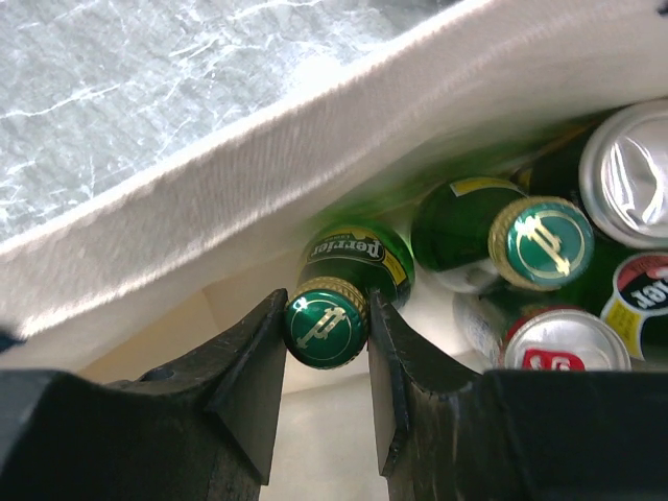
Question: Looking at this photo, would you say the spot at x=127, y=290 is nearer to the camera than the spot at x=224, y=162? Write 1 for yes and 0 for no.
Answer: 0

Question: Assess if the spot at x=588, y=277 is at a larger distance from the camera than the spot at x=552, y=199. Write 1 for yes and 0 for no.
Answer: 1

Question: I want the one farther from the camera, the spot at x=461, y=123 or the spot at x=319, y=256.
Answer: It would be the spot at x=319, y=256.

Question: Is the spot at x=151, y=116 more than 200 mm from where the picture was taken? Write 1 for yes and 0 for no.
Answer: 1

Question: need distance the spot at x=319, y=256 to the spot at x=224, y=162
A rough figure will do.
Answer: It comes to 121 mm.

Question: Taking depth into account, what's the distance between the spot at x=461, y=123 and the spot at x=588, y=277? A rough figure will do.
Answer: Straight line: 131 mm.

